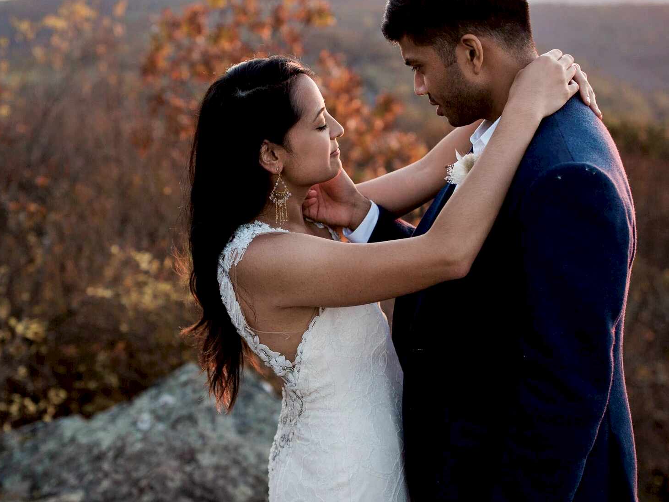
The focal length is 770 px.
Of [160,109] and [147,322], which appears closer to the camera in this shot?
[147,322]

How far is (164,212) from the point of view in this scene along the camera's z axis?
8.44 metres

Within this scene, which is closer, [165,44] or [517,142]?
[517,142]

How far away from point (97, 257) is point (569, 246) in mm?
6505

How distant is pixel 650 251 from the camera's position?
14.0 metres

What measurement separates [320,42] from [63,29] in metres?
13.8

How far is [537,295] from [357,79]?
232 inches

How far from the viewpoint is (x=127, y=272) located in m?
7.05

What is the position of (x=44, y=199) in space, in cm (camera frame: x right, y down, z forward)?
(-325, -58, 840)

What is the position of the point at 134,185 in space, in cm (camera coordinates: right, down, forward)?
(-237, -77, 894)

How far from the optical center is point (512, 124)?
1935 millimetres

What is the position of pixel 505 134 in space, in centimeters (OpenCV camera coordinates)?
(42, -28, 193)

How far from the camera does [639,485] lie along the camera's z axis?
8.17 metres

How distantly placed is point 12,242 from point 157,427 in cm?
345

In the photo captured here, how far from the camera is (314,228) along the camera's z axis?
258cm

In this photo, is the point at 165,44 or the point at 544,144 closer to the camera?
the point at 544,144

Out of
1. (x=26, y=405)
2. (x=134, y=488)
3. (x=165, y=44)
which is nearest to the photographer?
(x=134, y=488)

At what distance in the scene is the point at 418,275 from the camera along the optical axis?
1919 millimetres

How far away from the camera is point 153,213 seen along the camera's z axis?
850 cm

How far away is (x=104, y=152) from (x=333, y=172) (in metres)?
8.26

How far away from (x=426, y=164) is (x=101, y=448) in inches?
125

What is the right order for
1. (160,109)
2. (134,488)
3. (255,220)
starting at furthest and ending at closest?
(160,109) → (134,488) → (255,220)

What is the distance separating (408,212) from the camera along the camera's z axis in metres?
2.81
